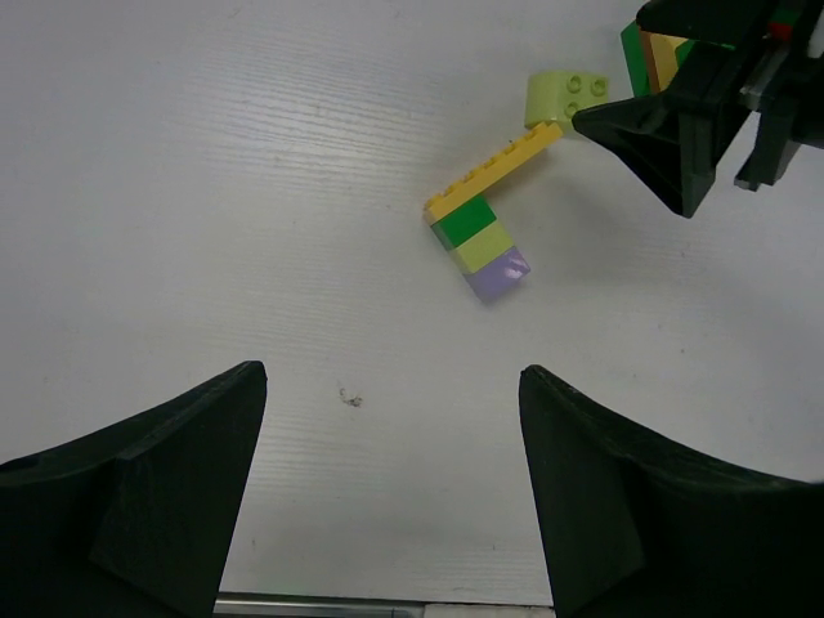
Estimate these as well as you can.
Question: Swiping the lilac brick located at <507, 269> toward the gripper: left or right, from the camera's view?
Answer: left

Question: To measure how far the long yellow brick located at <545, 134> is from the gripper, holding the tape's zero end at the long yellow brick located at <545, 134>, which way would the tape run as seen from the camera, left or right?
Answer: left

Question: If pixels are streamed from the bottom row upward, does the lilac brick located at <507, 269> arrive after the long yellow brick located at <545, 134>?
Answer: no

